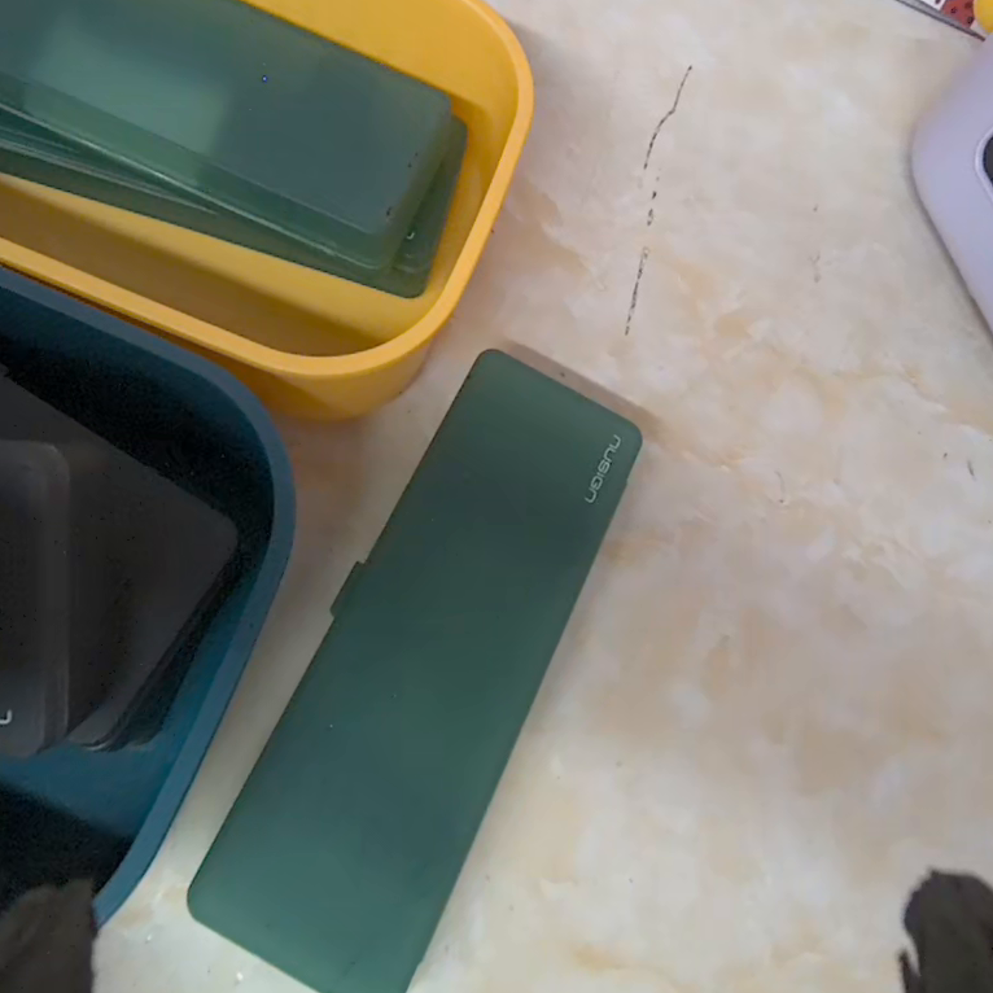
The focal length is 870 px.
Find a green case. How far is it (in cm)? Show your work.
Location: (324, 880)
Endpoints: (329, 632), (521, 730)
Apparent size = √((521 - 329)² + (730 - 632)²) = 216 px
Physical size ≈ 6.9 cm
Distance from the camera = focal length · physical size / apparent size = 870 · 6.9 / 216 = 27.8 cm
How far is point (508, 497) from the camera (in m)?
0.308
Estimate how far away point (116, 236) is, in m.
0.345
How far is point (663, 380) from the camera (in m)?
0.361
